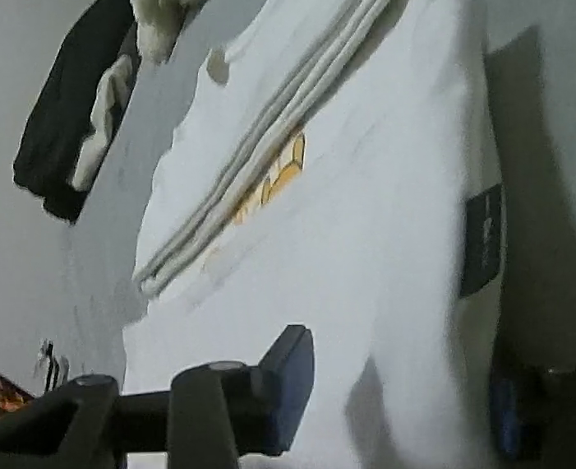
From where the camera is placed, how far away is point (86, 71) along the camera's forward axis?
1025mm

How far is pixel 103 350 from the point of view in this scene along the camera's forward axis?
58.9 centimetres

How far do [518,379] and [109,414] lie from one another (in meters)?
0.06

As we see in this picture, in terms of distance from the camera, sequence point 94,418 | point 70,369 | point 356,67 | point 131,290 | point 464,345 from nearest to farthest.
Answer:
point 94,418 < point 464,345 < point 356,67 < point 131,290 < point 70,369

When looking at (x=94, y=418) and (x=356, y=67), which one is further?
(x=356, y=67)

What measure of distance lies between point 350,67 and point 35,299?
1.84 meters

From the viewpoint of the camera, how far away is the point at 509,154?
15.6 centimetres

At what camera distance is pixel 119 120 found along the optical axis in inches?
38.84

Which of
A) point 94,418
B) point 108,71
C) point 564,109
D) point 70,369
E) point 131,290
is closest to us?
point 94,418

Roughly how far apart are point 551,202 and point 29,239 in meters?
1.97

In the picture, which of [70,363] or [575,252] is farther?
[70,363]

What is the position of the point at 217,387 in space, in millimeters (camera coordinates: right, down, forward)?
(-12, 24, 94)

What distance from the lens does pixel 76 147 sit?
1046 millimetres

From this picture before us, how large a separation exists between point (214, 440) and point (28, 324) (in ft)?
6.36

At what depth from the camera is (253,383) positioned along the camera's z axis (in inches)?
4.01

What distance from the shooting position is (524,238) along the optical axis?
144 millimetres

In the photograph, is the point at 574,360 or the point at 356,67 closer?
the point at 574,360

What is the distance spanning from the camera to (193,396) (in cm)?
9.1

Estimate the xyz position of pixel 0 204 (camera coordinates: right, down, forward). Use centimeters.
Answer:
(-95.5, -8.3, 185.7)

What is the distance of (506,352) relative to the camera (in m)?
0.14

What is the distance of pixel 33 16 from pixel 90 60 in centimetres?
131.3

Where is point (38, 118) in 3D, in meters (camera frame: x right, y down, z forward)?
(-0.479, -0.207, 1.076)

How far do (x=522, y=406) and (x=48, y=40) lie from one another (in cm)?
232.5
